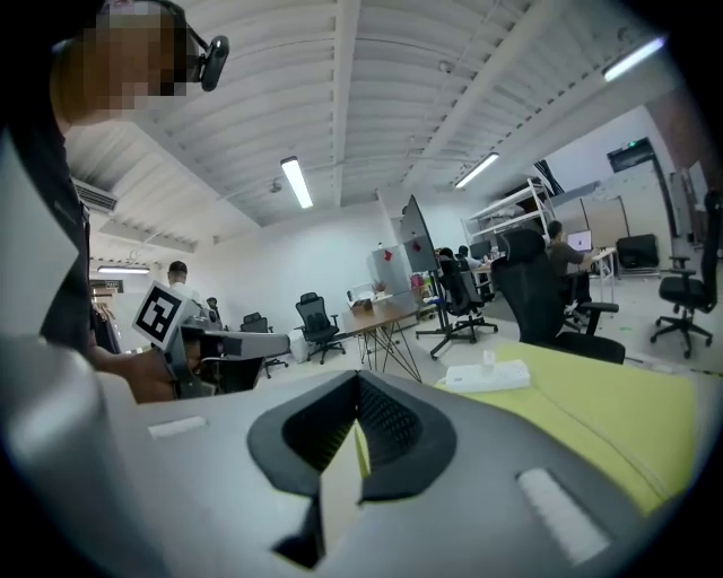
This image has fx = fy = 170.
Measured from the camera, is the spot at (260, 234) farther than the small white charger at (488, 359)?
yes
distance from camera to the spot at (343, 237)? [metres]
About 3.347 metres.
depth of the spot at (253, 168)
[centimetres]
176.2 centimetres or so.
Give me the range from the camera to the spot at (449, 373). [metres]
Roughly 0.427 metres.
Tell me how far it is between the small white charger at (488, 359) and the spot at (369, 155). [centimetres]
About 291.4 centimetres.
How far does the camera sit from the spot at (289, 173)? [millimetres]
Approximately 1648 millimetres.
